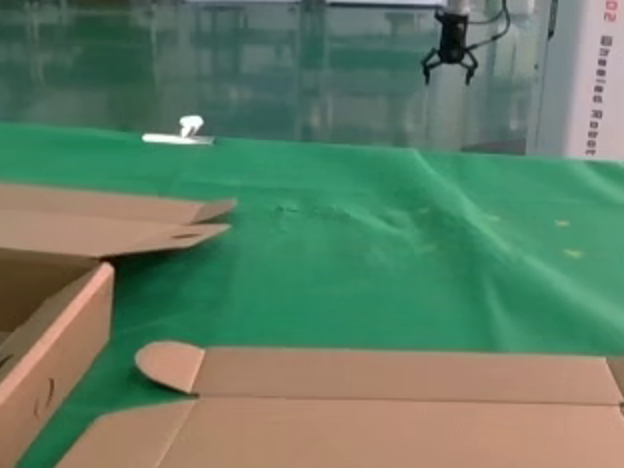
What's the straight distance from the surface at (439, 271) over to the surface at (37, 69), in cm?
294 cm
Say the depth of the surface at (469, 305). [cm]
54 cm
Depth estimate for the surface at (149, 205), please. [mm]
658 mm
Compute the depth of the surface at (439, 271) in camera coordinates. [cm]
59 cm
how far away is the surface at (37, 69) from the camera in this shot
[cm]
318 cm
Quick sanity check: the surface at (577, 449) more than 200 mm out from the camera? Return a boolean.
True
